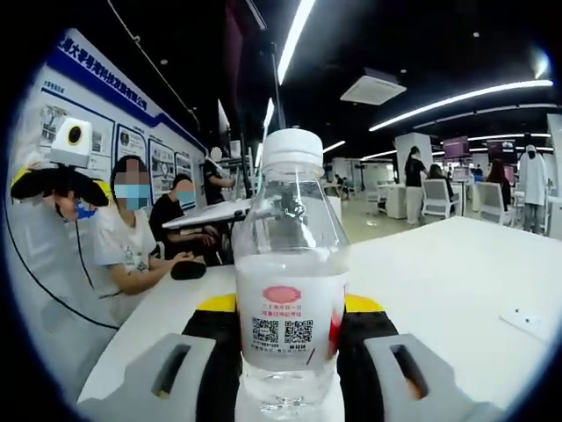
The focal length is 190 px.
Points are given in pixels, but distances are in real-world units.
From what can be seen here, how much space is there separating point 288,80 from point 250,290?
3.52m

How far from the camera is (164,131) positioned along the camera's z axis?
8.176 ft

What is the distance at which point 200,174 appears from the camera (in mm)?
4600

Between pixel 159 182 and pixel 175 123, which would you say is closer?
pixel 159 182

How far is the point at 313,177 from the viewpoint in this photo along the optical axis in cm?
9.3

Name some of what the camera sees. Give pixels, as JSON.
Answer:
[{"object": "clear water bottle", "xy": [289, 272]}, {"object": "white desk", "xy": [456, 282]}]

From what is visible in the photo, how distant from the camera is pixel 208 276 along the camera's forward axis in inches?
15.86

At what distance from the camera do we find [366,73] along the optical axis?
2006 millimetres

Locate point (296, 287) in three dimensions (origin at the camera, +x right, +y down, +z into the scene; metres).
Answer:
(0.003, 0.029, 0.068)

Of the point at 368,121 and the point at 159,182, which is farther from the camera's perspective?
the point at 368,121

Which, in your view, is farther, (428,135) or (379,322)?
(428,135)

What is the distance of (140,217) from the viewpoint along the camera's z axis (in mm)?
694

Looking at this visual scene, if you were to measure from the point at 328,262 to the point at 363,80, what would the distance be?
3162mm

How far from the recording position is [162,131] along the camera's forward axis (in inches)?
95.75

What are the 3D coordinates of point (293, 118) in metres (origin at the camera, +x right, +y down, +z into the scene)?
(0.117, -2.453, 4.308)

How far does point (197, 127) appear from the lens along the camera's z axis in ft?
12.94

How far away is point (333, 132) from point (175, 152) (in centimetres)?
425.2

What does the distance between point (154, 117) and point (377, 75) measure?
3563 mm
